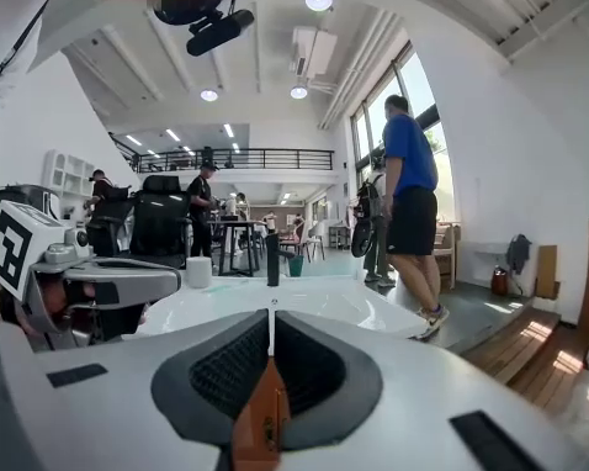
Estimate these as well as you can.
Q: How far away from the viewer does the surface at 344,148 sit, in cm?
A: Close to 616.8cm.
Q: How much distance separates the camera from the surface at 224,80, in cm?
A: Somewhere near 532.3cm.
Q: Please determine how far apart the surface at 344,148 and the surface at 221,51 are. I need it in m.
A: ~5.438m
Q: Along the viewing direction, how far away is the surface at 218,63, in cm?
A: Close to 447.3cm.
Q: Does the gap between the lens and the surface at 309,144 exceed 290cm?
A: Yes.
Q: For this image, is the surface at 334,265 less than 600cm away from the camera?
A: Yes.
